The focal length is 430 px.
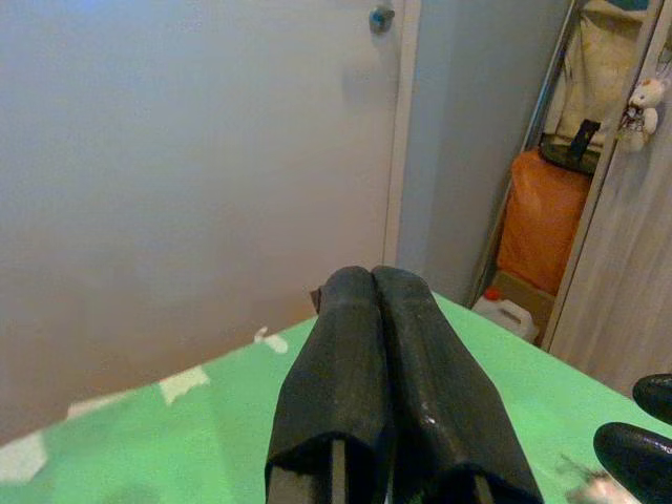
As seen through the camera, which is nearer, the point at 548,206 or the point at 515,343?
the point at 515,343

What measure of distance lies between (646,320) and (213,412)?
2.620ft

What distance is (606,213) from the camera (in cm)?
81.5

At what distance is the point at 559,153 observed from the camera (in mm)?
977

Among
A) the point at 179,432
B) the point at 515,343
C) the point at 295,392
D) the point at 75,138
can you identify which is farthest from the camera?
the point at 75,138

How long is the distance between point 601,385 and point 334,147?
60.6 cm

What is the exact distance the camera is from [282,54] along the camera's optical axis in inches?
28.07

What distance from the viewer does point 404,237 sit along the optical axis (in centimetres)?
104.6

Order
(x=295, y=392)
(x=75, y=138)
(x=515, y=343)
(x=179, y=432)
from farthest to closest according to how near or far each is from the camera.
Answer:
(x=75, y=138) > (x=515, y=343) > (x=179, y=432) > (x=295, y=392)

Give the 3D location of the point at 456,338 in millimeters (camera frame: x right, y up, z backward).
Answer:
(20, -15, -73)

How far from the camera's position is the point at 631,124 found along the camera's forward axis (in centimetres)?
72.0

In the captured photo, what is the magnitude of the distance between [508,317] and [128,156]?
91.8 centimetres

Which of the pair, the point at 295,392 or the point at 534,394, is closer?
the point at 295,392

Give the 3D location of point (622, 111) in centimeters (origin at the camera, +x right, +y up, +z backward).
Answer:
(49.2, 24.8, -73.9)

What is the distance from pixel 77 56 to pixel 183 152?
0.189 meters

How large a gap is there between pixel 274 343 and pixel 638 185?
0.702 m

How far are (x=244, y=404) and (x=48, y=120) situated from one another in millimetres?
481

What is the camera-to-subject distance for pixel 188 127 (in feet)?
2.241

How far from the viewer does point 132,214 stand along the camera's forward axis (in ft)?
2.286

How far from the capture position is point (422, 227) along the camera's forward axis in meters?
1.065

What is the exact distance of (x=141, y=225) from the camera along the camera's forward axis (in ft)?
2.333

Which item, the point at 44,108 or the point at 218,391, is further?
the point at 44,108

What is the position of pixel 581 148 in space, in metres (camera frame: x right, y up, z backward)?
(0.530, 0.231, -0.931)
